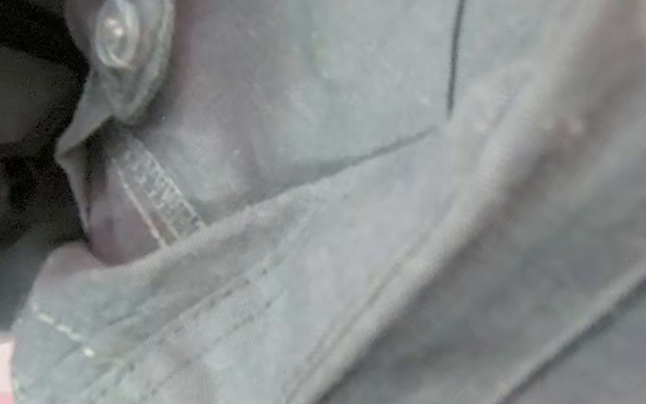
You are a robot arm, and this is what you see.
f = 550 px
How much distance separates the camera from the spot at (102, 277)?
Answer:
around 109 millimeters
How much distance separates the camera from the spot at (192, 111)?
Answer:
around 118 millimeters
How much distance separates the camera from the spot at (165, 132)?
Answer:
around 121 millimeters
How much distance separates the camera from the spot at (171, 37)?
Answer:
around 117 millimeters
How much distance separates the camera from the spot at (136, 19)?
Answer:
around 117 millimeters
